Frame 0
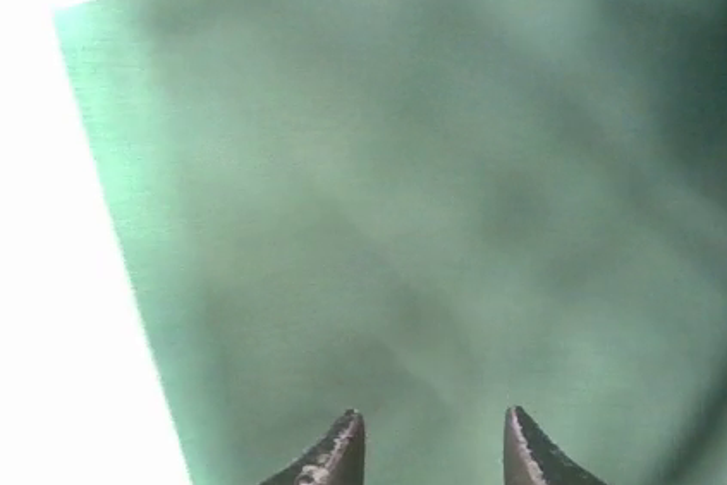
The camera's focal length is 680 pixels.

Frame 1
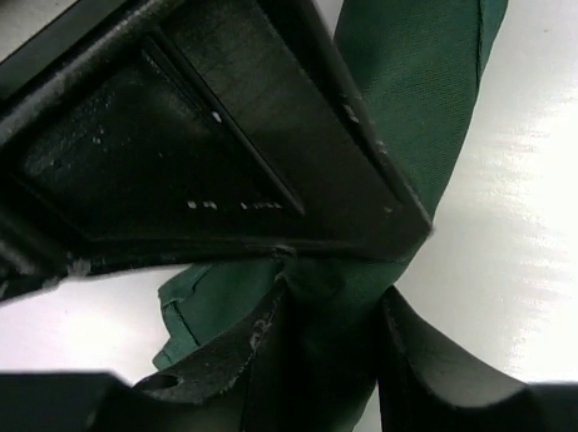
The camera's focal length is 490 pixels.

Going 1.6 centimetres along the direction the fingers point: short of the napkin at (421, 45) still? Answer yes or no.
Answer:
yes
